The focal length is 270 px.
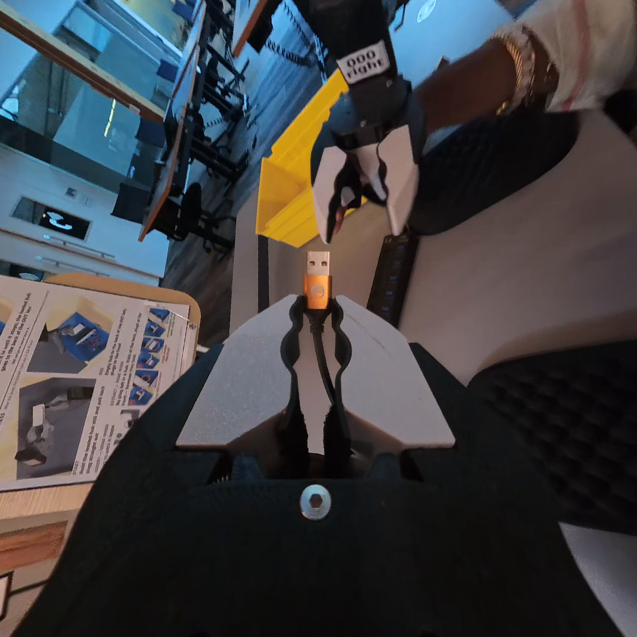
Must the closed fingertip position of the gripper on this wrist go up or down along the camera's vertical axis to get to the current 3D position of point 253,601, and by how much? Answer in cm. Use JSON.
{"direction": "down", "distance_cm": 5.1}

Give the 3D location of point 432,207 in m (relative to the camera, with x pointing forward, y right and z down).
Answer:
(0.347, 0.148, -0.145)

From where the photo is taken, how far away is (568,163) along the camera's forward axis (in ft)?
0.875

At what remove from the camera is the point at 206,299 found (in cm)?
300.9

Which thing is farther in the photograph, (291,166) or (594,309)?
(291,166)

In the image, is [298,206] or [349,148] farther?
[298,206]

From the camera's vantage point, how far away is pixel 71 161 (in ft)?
13.969

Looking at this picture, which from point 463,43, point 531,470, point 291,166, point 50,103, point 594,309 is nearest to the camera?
point 531,470

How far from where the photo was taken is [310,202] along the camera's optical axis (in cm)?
45.8

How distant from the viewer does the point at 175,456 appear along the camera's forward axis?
6.1 cm

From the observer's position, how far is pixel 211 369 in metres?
0.083

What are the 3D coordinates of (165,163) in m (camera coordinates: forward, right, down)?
(2.359, -1.352, -1.372)

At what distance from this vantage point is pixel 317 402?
1.426 feet

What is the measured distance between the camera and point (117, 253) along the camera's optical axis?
4.488 meters

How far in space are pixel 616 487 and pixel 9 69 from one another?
22.486 feet

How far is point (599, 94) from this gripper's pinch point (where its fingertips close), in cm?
33.8

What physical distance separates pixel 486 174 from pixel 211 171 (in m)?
4.699

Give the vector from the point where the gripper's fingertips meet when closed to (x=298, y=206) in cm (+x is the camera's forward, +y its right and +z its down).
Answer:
(31.9, -3.4, -18.5)

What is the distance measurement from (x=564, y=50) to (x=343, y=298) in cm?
31.2

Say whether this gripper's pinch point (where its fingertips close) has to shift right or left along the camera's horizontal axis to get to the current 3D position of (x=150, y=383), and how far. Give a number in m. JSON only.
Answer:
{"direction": "left", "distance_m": 0.271}

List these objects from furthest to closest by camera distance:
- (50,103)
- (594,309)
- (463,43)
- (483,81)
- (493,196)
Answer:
(50,103) → (463,43) → (493,196) → (483,81) → (594,309)

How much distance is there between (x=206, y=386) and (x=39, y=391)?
46.0 cm

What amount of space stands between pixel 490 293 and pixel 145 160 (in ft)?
20.585

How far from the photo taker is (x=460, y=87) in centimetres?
25.8

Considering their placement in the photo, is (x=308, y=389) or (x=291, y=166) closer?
(x=308, y=389)

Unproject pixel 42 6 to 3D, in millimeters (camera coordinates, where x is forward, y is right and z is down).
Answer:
(4074, -4201, -4757)

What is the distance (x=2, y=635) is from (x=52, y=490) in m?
2.560
